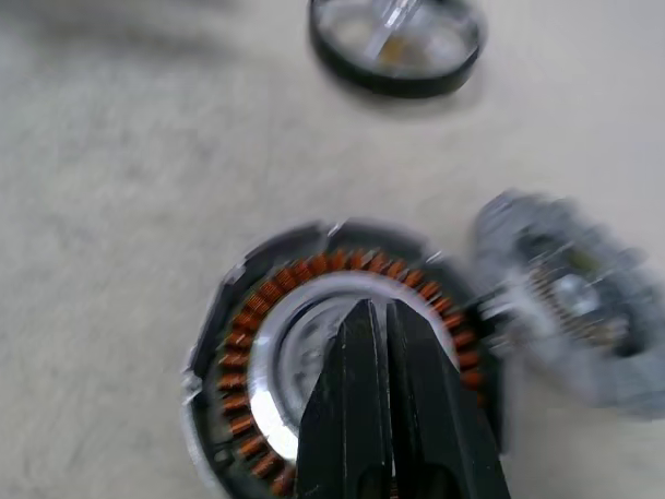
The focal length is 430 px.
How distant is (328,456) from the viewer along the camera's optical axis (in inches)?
2.39

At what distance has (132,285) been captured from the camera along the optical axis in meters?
0.145

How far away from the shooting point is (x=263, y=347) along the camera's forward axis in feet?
0.383

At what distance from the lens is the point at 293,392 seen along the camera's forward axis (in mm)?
114

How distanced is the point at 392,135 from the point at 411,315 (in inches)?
4.82

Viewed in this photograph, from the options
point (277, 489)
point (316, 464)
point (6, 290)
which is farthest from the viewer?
point (6, 290)

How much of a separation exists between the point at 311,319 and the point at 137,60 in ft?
0.510

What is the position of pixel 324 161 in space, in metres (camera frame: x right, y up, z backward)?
(-0.003, 0.037, -0.179)

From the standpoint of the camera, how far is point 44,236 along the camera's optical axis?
0.150 metres

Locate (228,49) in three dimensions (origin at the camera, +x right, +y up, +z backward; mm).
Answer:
(-49, 95, -204)

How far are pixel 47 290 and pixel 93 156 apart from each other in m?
0.056

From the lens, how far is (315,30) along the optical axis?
0.192 metres

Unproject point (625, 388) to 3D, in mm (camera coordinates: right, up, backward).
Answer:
(88, -42, -128)

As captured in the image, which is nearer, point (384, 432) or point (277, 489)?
point (384, 432)

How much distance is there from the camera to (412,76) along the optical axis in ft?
0.604

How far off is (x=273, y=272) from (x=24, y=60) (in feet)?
0.529

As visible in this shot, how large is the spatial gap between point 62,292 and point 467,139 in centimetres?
17.3

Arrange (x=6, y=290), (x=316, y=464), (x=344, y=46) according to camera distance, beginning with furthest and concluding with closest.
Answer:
(x=344, y=46) > (x=6, y=290) > (x=316, y=464)

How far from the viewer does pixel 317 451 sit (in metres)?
0.062

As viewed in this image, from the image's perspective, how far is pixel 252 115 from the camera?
18.6cm

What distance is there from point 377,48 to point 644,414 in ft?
0.555

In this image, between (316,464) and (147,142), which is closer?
(316,464)

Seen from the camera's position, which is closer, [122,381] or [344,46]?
[122,381]
